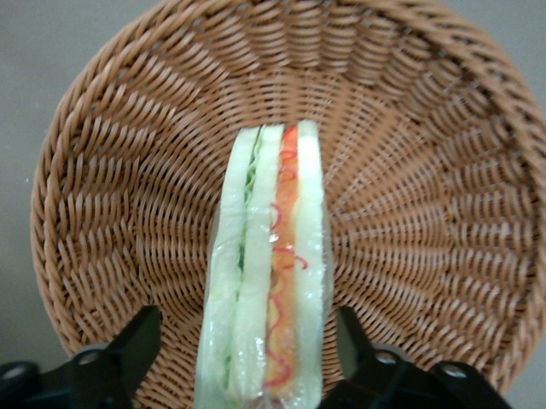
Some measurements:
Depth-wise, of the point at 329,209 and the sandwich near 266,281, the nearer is the sandwich near 266,281.
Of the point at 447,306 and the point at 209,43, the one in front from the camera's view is the point at 209,43.
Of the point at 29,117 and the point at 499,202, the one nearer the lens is the point at 499,202.
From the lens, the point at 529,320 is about 0.180 m away.
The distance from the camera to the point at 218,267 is 0.143 m.
